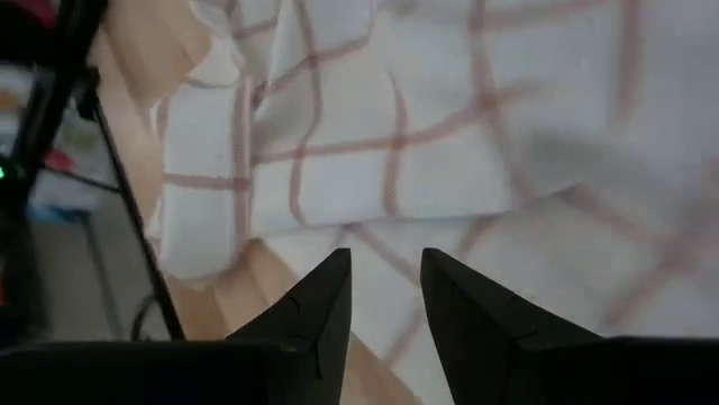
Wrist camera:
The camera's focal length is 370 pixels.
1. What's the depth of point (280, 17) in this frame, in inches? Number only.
8.5
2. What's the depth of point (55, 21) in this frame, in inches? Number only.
15.2
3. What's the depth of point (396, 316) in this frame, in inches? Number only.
6.5
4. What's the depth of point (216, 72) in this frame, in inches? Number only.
10.1
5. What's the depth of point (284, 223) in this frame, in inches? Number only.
8.1
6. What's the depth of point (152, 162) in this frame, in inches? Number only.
12.2
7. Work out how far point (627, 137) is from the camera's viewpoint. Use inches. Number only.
4.6
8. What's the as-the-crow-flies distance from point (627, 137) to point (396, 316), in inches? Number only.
4.4
